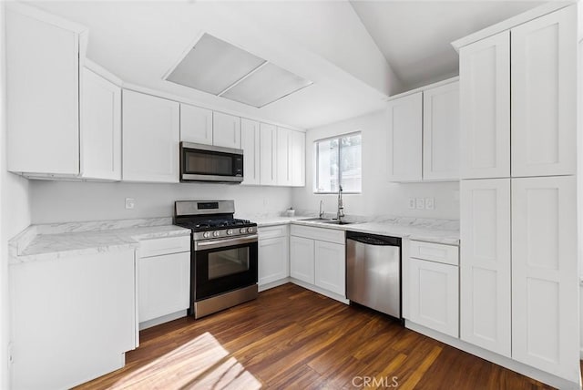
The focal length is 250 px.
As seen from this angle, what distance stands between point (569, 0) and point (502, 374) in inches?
97.0

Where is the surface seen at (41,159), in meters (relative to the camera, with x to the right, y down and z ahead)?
(-1.56, -0.22, 1.58)

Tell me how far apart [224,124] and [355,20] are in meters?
1.83

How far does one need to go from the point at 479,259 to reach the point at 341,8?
7.75 ft

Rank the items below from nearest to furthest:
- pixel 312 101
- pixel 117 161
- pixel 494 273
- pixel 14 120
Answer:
pixel 14 120
pixel 494 273
pixel 117 161
pixel 312 101

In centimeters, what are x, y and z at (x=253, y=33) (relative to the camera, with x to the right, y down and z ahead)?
(-26, -112, 175)

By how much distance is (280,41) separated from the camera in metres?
1.85

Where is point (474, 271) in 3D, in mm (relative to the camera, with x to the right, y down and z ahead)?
(1398, 589, 1941)

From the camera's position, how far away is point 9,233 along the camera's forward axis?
150cm

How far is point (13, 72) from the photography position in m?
1.49

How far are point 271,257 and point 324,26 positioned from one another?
103 inches

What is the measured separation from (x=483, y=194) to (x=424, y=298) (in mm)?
1007

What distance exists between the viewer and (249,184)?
3.54 m

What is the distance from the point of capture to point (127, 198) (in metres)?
2.77

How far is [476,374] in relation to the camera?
176 centimetres

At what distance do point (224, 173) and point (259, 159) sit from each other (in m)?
0.64

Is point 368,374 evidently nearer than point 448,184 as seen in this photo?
Yes

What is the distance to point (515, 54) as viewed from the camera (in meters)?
1.76

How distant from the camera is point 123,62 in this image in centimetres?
209

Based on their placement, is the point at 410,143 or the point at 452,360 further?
the point at 410,143

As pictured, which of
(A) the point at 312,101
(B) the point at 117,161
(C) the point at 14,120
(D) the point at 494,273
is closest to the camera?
(C) the point at 14,120

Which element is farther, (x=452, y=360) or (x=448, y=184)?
(x=448, y=184)

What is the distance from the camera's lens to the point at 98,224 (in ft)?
8.42
